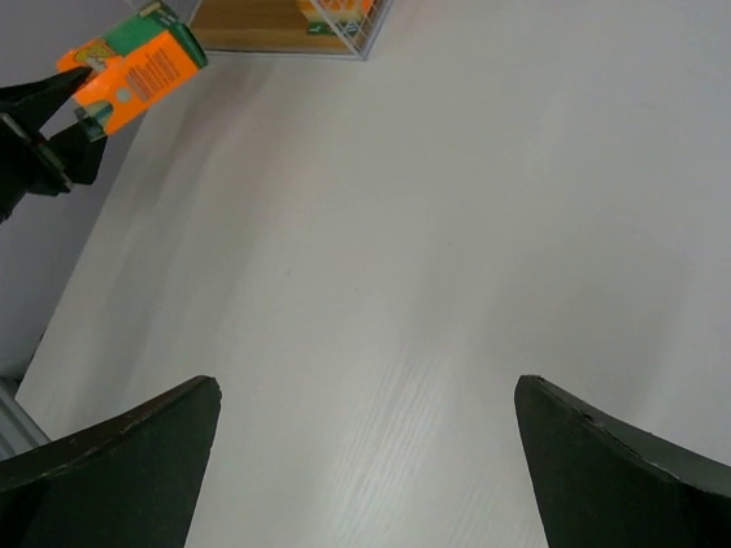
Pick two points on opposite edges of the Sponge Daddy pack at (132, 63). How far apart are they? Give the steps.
Real size ≈ 11.6 cm
Opposite edges: (76, 102), (188, 27)
Size in the image = sqrt((188 - 76)^2 + (102 - 27)^2) = 135 px
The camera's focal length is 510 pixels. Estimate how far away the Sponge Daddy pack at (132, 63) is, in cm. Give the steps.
Distance = focal length * real size / size in the image = 510 * 11.6 / 135 = 43.8 cm
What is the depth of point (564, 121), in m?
0.343
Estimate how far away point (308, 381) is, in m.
0.398
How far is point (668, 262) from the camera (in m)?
0.287
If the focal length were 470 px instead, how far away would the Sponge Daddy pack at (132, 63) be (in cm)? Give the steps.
Distance = focal length * real size / size in the image = 470 * 11.6 / 135 = 40.4 cm
